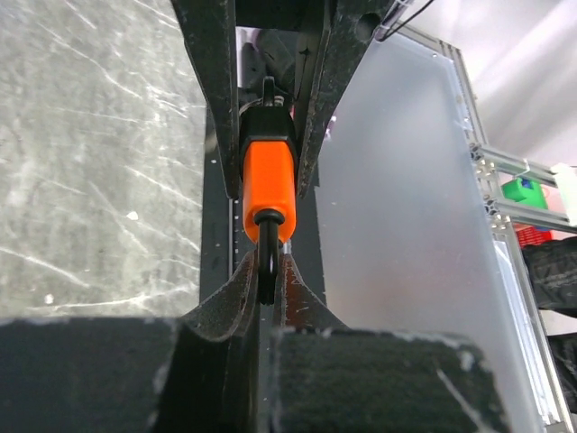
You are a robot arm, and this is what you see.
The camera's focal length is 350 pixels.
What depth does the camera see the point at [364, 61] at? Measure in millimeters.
650
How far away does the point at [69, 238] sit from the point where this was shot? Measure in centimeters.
33.4
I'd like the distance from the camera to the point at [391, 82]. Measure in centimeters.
66.9
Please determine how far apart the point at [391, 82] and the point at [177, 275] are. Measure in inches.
21.2
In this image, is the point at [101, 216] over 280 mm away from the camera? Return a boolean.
True
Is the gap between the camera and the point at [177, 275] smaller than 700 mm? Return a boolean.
True
